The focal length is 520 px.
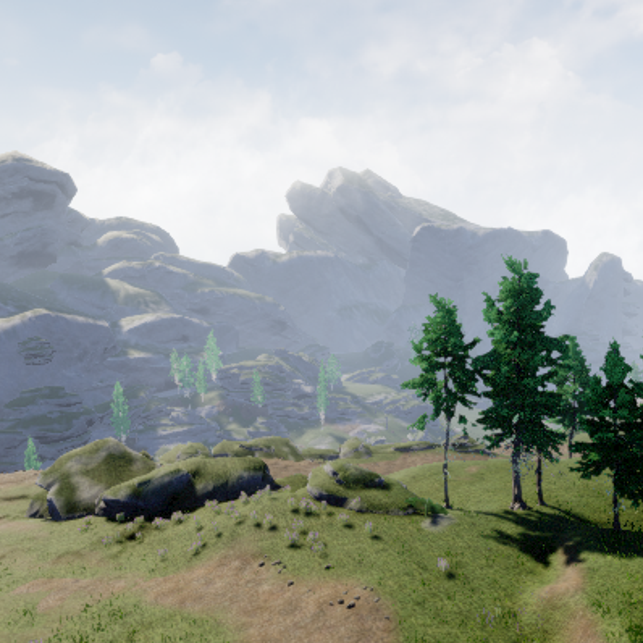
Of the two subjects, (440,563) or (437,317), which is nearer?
(440,563)

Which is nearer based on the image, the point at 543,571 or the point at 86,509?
the point at 543,571

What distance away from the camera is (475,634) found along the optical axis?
19.4 m

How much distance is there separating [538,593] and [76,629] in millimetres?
19571

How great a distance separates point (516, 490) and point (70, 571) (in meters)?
25.6

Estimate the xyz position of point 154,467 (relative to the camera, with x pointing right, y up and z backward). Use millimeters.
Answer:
(-13669, -12050, -41899)

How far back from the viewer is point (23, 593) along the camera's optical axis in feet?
88.0

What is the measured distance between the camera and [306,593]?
2274cm

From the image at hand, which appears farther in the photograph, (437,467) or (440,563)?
(437,467)

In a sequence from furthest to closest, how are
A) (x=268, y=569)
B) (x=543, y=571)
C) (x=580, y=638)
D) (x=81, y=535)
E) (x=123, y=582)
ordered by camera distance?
(x=81, y=535) > (x=123, y=582) > (x=268, y=569) > (x=543, y=571) > (x=580, y=638)

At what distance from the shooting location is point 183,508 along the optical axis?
34.7 meters

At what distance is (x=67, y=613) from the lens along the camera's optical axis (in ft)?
79.1

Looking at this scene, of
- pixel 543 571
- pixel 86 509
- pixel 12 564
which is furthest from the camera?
pixel 86 509

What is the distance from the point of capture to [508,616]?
66.5 ft

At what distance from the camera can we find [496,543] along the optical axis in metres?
25.3

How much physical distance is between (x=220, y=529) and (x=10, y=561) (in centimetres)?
1424

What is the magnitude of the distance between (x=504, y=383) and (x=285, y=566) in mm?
14277

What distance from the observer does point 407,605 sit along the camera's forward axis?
2111 centimetres

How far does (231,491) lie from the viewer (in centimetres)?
3438

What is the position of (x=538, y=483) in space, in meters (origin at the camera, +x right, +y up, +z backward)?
(12.22, -9.27, -29.56)

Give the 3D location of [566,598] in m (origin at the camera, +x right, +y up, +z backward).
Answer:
(9.13, -10.43, -19.66)

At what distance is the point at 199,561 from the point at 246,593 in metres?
4.99

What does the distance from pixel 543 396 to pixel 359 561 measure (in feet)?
41.3
